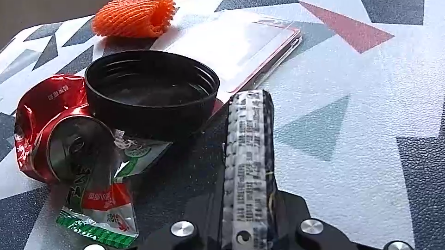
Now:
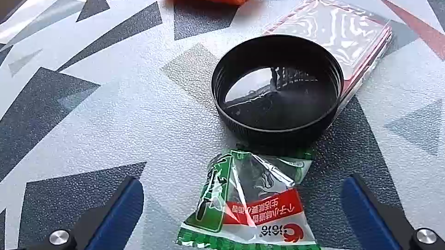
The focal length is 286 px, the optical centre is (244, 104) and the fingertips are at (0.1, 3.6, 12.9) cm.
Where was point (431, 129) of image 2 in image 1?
[328, 131]
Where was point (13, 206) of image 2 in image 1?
out of view
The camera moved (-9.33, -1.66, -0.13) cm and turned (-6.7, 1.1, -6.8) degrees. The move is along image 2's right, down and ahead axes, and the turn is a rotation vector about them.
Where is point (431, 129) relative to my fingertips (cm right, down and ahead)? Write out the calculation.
In image 1: (328, 131)
Lens distortion: too large to triangulate
Estimated depth ≈ 18.4 cm
Right of the camera ≈ 14.3 cm
Down from the camera ≈ 1.9 cm
Offset = (right, down, depth) - fingertips = (14.3, 1.9, 18.4) - (0.1, 3.6, 12.9) = (14.2, -1.7, 5.5) cm
If I closed now, would that point be between the fingertips? no
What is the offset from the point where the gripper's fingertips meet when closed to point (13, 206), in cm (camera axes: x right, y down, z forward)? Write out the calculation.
In image 1: out of view, so can't triangulate
Estimated depth ≈ 16.3 cm
Right of the camera ≈ -18.7 cm
Down from the camera ≈ 8.3 cm
Offset = (right, down, depth) - fingertips = (-18.7, 8.3, 16.3) - (0.1, 3.6, 12.9) = (-18.8, 4.7, 3.4) cm
If I closed now, would that point be between the fingertips? no
